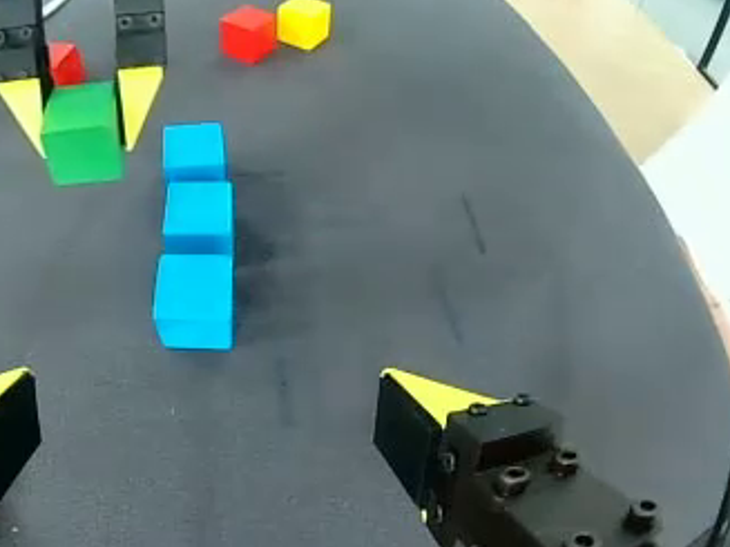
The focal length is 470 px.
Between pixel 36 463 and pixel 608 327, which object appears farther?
pixel 608 327

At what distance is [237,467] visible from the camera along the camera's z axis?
169 millimetres

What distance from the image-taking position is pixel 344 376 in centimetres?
20.0

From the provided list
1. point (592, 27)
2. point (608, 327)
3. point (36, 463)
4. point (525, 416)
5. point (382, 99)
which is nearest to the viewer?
point (525, 416)

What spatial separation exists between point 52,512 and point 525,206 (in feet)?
0.945

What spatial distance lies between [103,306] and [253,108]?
160 millimetres

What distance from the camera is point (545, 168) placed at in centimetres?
30.2

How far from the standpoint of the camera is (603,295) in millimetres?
252

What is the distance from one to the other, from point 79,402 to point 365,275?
0.466 ft

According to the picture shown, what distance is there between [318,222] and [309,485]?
130 millimetres

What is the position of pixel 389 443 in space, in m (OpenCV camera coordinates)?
(0.007, 0.039, 0.105)

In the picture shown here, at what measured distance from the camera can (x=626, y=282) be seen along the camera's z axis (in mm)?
261

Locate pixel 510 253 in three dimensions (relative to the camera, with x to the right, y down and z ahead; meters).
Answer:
(0.081, -0.009, 0.255)

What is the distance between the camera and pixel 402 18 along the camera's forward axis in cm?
38.4

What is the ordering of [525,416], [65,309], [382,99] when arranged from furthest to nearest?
[382,99] → [65,309] → [525,416]

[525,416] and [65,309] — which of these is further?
[65,309]

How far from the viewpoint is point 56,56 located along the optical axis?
0.239m

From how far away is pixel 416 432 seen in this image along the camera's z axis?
92 mm

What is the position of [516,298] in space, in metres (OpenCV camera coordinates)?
(0.080, 0.014, 0.239)

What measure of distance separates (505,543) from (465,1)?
500 millimetres

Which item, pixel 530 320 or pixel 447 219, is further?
pixel 447 219

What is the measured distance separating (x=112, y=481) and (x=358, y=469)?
3.78 inches

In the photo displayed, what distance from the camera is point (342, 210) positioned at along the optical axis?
0.812 ft
